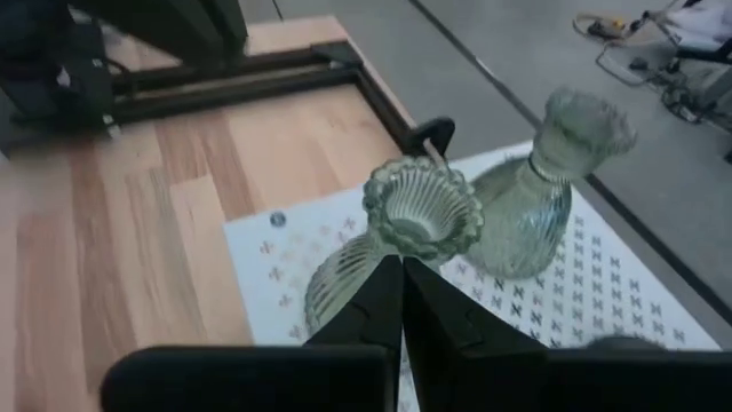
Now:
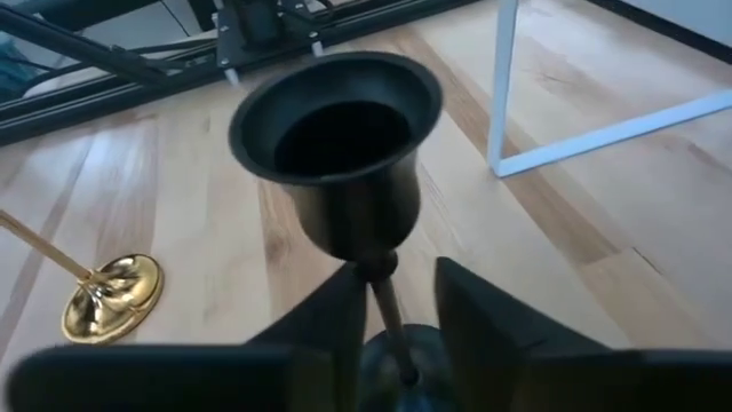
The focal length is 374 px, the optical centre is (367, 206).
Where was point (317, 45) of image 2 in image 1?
[113, 128]
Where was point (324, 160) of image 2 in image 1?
moved
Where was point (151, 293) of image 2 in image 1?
out of view
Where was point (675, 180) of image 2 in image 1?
hidden
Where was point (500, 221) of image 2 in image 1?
hidden
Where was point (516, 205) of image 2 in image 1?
hidden
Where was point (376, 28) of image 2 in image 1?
[186, 108]
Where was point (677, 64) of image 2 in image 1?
hidden
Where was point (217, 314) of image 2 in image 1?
out of view
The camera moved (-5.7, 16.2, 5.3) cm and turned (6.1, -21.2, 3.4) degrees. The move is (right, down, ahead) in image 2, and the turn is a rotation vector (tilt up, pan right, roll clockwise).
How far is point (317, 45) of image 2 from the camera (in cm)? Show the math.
Same point in image 1: (113, 128)
Lens distortion: small
Corrected for the turn = (113, 128) rotated by (-6.1, 21.2, -3.4) degrees = (280, 187)
Disparity in y = 187 − 45 = 142 px
Pixels from centre = 187 − 206 = -19 px
Depth = (focal length × move down − pixels from centre × move ahead) ÷ disparity = (374 × 16.2 − (-19) × 5.3) ÷ 142 = (6058.8 − (-100.7)) ÷ 142 = 6159.5 ÷ 142 = 43.4 cm
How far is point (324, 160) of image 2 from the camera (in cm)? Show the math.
Same point in image 1: it moved, so can't triangulate
Depth by eye ≈ 8.3 cm
